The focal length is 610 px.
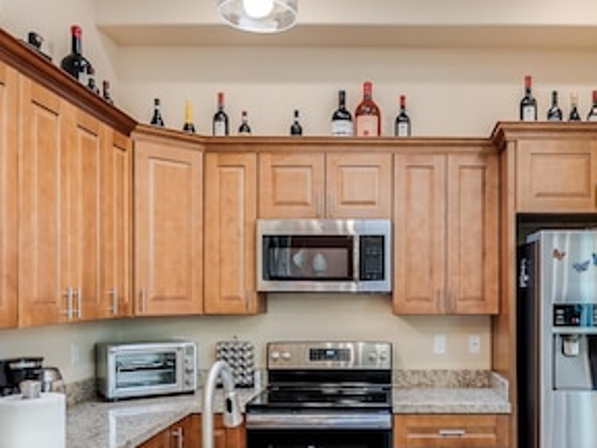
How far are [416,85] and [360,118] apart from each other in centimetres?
45

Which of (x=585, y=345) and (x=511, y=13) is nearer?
(x=585, y=345)

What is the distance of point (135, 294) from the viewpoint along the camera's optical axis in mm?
3382

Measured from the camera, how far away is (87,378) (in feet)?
11.4

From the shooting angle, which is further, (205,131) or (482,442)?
(205,131)

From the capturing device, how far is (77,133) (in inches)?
115

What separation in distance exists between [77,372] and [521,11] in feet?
10.3

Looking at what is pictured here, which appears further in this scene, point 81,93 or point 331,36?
point 331,36

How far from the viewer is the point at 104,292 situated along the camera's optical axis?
309 centimetres

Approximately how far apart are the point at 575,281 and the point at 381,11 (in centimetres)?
188

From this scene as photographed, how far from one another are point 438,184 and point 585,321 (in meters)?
1.13

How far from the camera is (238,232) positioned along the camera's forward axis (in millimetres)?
3636

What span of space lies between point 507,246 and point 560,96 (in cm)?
113

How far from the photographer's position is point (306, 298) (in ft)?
12.5

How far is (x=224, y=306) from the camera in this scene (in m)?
3.60

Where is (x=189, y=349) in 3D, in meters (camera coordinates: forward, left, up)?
(3.54, 0.60, -0.72)

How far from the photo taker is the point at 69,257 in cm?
277

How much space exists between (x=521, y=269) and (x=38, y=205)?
7.72ft

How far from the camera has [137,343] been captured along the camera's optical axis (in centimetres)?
355

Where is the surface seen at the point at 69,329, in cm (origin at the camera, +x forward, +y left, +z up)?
(336, 116, -56)

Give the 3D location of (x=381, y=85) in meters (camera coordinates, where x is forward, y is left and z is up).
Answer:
(3.92, -0.54, 0.85)
